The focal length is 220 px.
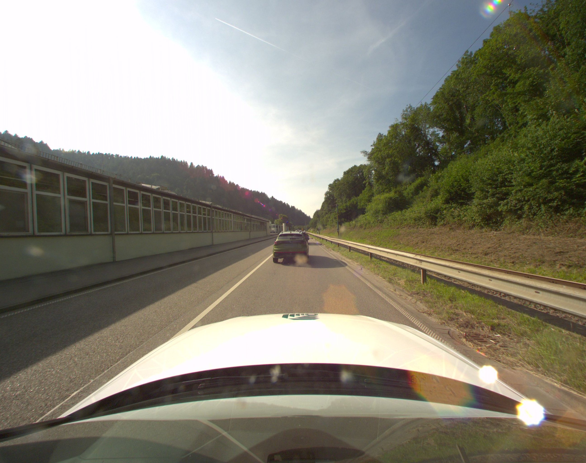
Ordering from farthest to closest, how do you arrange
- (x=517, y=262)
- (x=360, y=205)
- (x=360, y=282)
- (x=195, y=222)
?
(x=360, y=205), (x=195, y=222), (x=517, y=262), (x=360, y=282)

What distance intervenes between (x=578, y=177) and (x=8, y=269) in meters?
25.3

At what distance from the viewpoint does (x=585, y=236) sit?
36.2 ft

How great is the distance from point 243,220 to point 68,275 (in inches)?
1104

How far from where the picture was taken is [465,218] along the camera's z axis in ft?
63.4

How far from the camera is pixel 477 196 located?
17.5m

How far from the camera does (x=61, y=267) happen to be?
833 centimetres

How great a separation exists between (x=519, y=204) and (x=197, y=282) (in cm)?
1996

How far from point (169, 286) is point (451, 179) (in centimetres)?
2544

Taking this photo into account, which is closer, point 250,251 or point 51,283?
point 51,283

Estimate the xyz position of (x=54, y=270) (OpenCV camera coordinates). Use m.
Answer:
(-8.95, 1.47, 8.08)

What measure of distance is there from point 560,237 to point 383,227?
25152 millimetres

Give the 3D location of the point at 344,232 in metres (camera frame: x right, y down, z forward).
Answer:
(12.75, 0.62, 59.21)

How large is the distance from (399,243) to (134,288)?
76.2 feet

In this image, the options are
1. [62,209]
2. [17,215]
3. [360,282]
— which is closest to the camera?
[360,282]

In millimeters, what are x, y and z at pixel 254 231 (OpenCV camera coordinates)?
(-8559, 255, 43990)

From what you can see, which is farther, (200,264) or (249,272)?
(200,264)

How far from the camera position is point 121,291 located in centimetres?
586

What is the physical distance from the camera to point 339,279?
266 inches

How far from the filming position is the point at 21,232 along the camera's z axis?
717 centimetres

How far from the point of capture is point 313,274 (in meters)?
7.67

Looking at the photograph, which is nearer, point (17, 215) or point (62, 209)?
point (17, 215)

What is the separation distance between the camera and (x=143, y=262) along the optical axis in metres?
10.6
